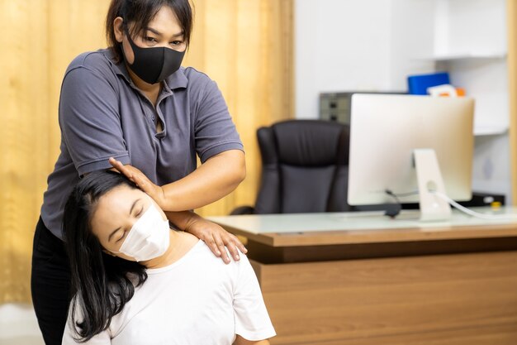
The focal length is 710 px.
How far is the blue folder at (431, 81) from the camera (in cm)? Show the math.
Endpoints: (407, 86), (450, 81)
Actual span ~ 27.1 cm
Span in pixels = sqrt((450 - 407)**2 + (86 - 81)**2) = 43 px
Depth = focal length * actual span / span in pixels = 710 * 27.1 / 43 = 447.5 cm
